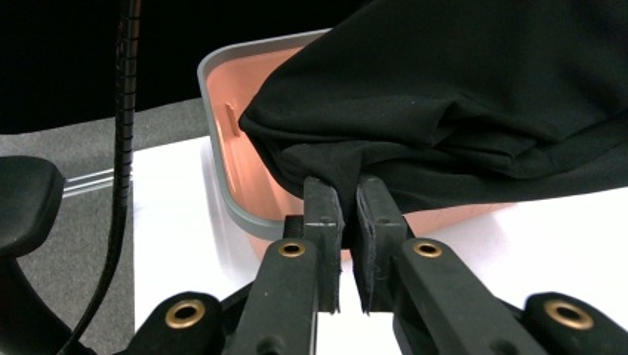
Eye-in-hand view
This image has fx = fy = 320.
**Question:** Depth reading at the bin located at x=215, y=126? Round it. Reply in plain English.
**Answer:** Approximately 22cm.

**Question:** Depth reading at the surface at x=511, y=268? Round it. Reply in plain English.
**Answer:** Approximately 24cm.

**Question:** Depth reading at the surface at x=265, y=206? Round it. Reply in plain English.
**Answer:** Approximately 28cm.

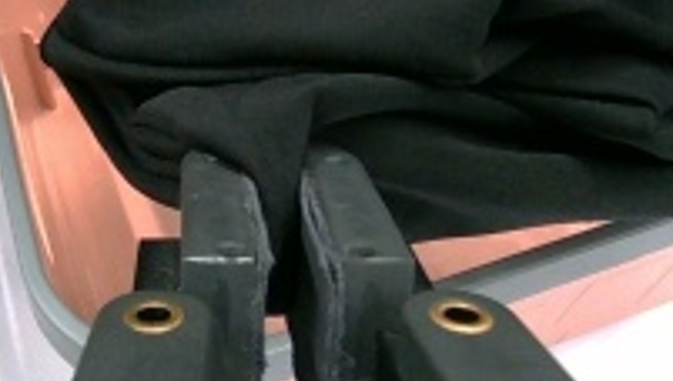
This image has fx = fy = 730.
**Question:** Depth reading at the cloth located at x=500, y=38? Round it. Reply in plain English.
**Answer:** Approximately 12cm.

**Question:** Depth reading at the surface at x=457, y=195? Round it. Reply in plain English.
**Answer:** Approximately 12cm.

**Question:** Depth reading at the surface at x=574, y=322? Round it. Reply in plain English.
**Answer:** Approximately 25cm.

